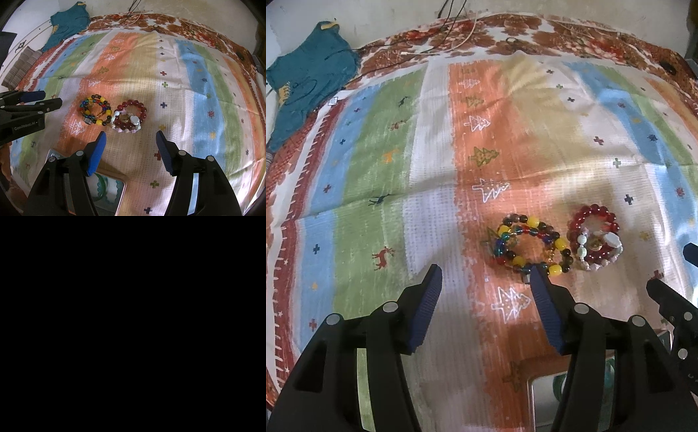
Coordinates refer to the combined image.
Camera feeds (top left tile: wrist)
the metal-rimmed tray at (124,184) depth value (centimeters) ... 14
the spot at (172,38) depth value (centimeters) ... 42
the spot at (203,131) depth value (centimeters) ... 20
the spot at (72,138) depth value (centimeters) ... 20
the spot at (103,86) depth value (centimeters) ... 26
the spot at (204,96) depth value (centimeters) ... 24
